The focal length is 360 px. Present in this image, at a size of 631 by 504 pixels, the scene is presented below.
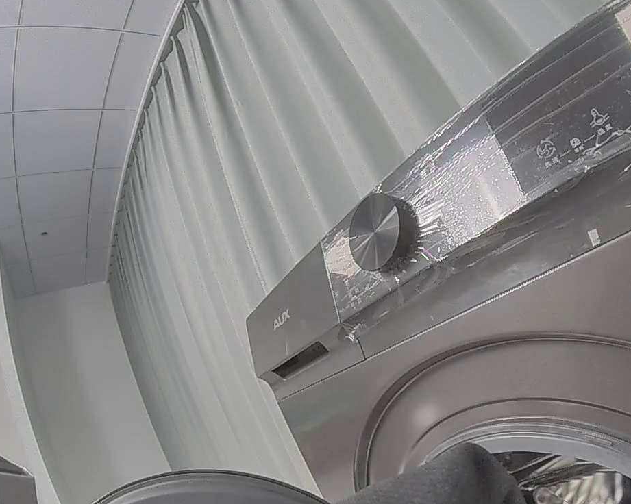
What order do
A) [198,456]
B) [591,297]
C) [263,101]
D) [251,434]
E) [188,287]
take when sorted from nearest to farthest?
[591,297], [263,101], [251,434], [188,287], [198,456]

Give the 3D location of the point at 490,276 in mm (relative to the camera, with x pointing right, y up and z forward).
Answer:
(109, -12, 207)

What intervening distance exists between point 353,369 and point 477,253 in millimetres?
169

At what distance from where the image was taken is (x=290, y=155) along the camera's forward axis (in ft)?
3.953

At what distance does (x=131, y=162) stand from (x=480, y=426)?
3.271 meters

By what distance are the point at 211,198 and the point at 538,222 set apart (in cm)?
164.2

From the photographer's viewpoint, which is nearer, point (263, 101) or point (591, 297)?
point (591, 297)

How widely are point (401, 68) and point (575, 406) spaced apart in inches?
37.06

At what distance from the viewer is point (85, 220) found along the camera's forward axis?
10.545 ft

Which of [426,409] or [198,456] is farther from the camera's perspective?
[198,456]

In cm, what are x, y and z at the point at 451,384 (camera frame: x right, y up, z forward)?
(10.4, -10.2, 25.0)

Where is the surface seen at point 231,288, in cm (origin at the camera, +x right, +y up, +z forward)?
(-37.8, -15.5, 161.5)

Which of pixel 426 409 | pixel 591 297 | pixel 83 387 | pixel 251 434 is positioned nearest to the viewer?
pixel 591 297

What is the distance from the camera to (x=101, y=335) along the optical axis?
146.82 inches

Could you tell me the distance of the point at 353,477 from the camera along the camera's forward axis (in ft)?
1.145

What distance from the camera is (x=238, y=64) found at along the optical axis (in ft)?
4.794

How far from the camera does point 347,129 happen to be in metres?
1.030

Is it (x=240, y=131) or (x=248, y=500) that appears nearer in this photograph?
(x=248, y=500)

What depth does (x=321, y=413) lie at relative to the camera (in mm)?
374

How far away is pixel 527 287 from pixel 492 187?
0.214 ft

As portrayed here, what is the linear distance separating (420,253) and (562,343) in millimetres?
113

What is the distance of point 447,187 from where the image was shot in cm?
22.8

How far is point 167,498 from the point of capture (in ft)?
1.014
